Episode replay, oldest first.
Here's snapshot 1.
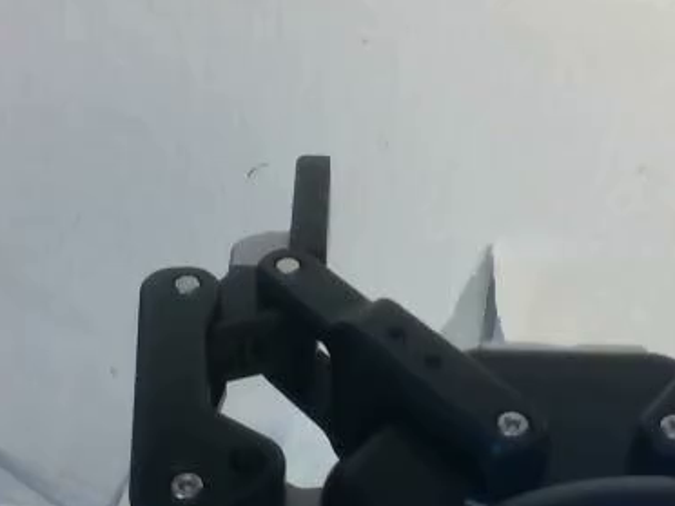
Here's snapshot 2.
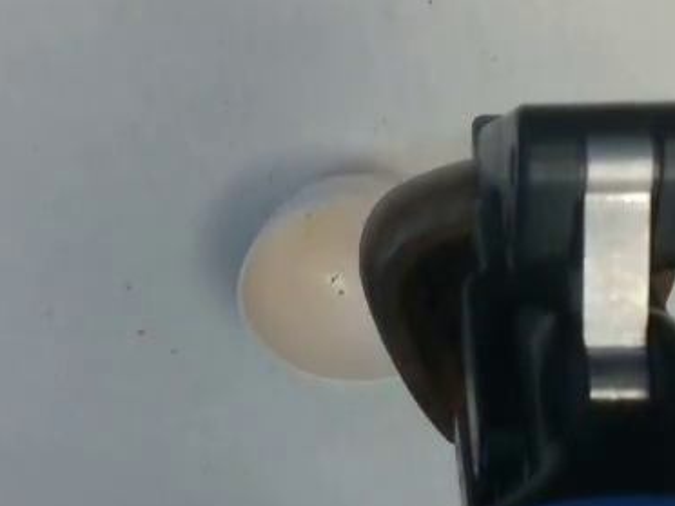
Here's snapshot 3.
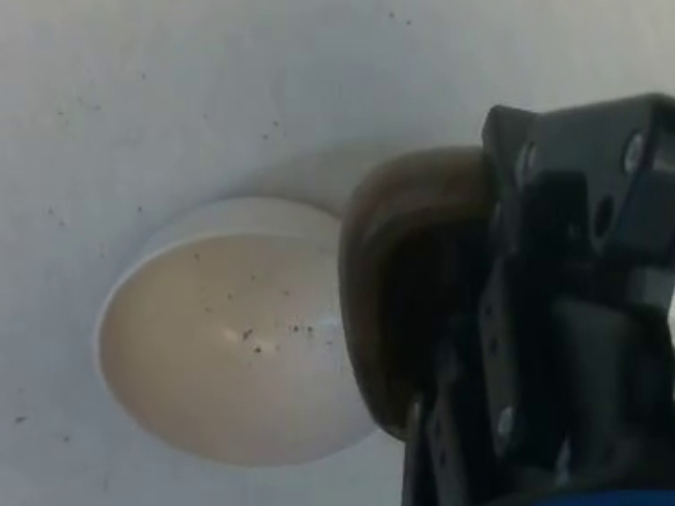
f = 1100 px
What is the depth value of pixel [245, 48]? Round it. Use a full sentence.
Relative to the camera, pixel [245, 48] sits at a depth of 39 cm.
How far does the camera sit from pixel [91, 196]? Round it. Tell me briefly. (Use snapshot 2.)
The range from the camera to pixel [91, 196] is 58 cm.
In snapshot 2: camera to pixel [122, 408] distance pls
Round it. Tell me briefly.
By my estimate, pixel [122, 408] is 67 cm from the camera.
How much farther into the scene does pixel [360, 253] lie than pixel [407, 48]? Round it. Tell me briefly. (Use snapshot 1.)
The extra depth of pixel [360, 253] over pixel [407, 48] is 10 cm.
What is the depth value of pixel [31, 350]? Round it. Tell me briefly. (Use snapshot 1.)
Looking through the camera, pixel [31, 350] is about 78 cm away.
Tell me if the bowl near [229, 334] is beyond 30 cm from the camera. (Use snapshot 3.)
yes
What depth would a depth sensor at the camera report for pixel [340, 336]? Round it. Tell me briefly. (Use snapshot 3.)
Looking through the camera, pixel [340, 336] is about 46 cm away.
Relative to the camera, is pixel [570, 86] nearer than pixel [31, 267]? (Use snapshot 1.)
yes
